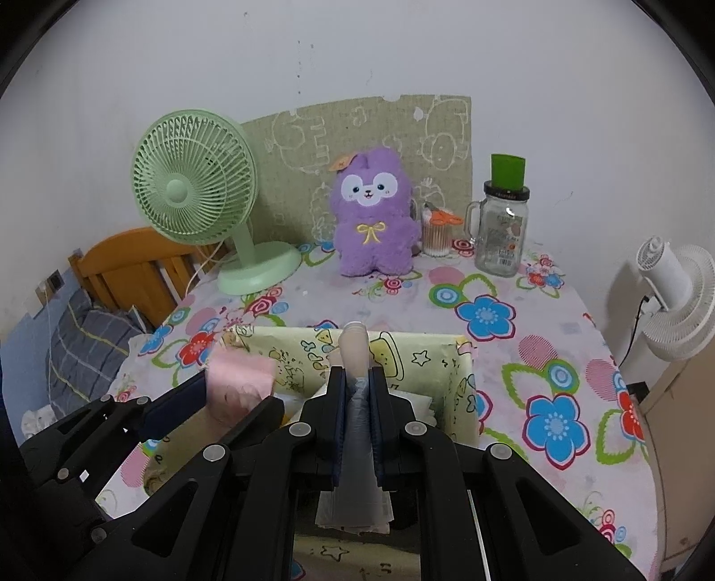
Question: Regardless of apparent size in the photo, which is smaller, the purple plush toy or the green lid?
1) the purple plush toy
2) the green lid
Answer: 2) the green lid

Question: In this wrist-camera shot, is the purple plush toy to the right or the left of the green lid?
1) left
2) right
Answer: 1) left

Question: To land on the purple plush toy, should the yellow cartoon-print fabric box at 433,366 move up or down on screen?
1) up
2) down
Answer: 1) up

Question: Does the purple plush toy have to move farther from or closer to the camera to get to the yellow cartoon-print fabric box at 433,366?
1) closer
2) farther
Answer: 1) closer

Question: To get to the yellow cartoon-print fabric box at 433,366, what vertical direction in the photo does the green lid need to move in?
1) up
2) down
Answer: 2) down

